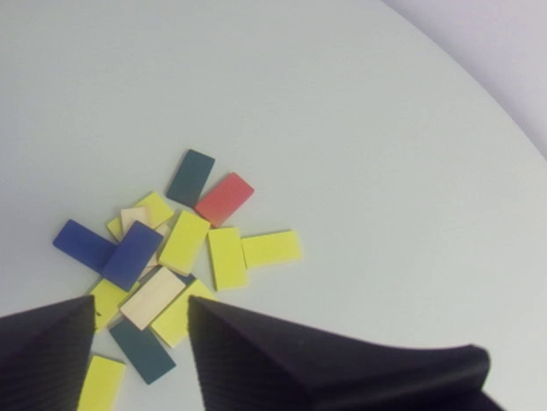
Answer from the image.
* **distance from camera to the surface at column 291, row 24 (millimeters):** 394
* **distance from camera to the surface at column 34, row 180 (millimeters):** 247
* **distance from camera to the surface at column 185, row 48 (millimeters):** 339
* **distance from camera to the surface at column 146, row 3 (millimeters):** 357
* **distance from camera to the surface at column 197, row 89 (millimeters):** 321
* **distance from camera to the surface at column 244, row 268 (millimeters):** 262
